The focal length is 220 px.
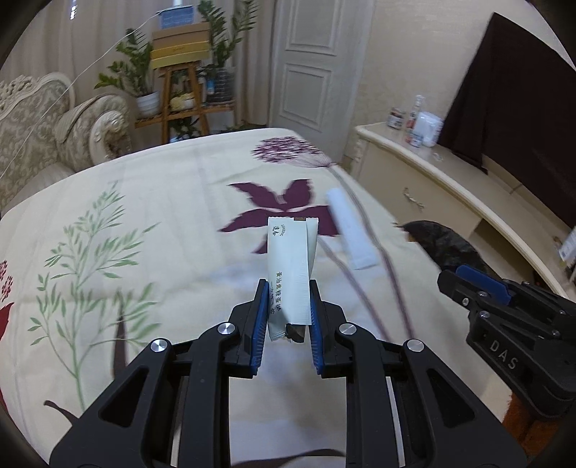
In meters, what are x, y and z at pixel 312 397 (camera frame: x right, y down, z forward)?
(0.015, 0.106, 0.113)

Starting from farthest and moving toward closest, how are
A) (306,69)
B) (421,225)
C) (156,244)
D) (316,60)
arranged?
1. (306,69)
2. (316,60)
3. (421,225)
4. (156,244)

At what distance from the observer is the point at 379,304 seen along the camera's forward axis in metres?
0.163

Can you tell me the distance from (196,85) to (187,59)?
0.169 metres

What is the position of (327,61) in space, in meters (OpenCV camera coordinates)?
(0.286, -1.254, 1.251)

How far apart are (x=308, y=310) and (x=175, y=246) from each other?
0.472 ft

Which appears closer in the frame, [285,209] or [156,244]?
[156,244]

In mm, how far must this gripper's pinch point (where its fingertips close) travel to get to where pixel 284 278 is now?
17

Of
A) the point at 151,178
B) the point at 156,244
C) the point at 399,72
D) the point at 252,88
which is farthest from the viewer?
the point at 252,88

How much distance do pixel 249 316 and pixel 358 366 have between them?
0.049m

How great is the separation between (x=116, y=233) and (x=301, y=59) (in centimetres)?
186.0

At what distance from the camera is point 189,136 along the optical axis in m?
1.109

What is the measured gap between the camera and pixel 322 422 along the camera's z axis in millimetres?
100

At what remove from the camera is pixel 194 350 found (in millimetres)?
64

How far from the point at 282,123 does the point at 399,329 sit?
2078 mm

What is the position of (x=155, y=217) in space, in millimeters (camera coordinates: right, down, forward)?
(-146, -17, 212)

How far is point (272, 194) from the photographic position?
0.253 metres

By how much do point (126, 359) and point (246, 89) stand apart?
2.130 meters

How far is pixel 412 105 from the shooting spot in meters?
1.046

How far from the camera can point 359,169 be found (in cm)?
98.9

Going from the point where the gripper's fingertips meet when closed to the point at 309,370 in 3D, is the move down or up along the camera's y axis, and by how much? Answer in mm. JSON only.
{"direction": "down", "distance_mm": 57}

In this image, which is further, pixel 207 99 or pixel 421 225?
pixel 207 99

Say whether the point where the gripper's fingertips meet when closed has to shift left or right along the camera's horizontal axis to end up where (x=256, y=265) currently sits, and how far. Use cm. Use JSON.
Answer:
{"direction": "left", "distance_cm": 2.6}

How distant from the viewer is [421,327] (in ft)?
0.485

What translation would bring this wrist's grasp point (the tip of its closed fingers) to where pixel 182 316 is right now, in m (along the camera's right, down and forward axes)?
(-0.078, 0.027, 0.013)

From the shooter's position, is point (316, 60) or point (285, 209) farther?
point (316, 60)

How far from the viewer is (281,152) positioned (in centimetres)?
33.0
